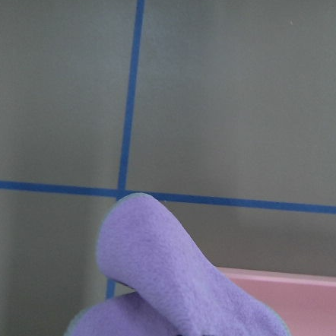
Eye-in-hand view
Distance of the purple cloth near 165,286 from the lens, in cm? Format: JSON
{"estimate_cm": 19.2}
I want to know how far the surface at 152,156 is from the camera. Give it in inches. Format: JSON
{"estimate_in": 17.7}
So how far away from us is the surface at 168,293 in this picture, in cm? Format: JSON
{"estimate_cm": 19.0}
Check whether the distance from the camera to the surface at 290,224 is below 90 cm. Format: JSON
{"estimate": true}
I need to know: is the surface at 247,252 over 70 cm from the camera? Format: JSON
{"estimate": false}
